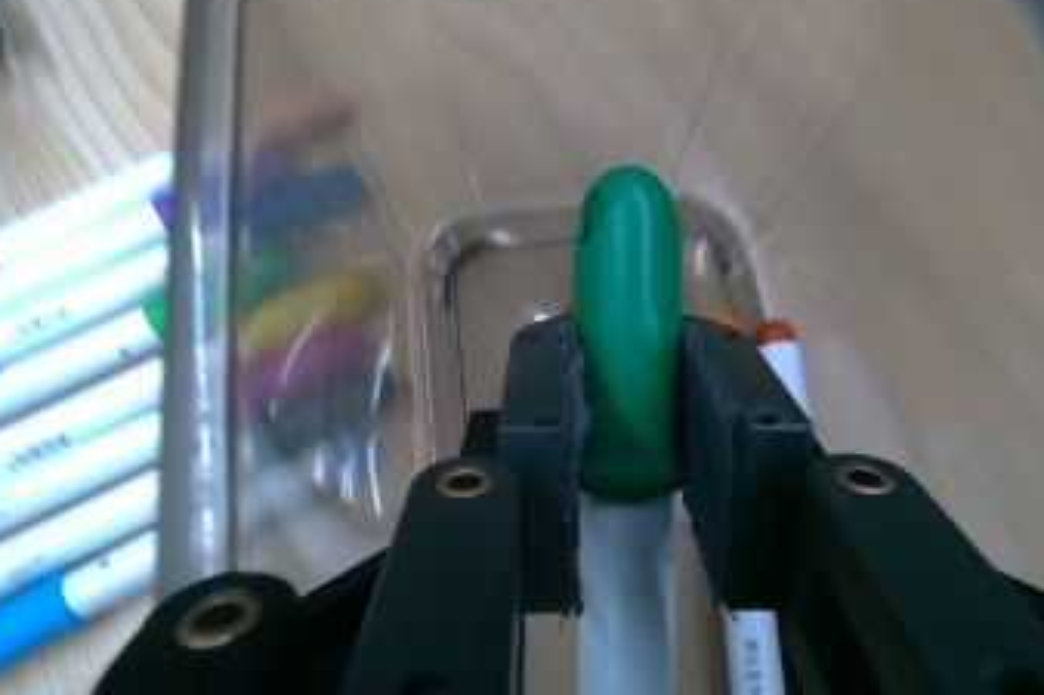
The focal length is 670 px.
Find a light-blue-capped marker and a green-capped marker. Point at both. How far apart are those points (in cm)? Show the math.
Light-blue-capped marker: pixel (23, 625), depth ≈ 18.5 cm
Green-capped marker: pixel (628, 227), depth ≈ 10.6 cm
Offset across the image ≈ 18.9 cm
Depth offset = 18.5 − 10.6 = 7.9 cm
Straight-line distance = √(offset across the image² + depth offset²) = √(18.9² + 7.9²) = 20.5 cm
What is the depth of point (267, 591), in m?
0.058
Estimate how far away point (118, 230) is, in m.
0.223
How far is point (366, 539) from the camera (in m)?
0.211
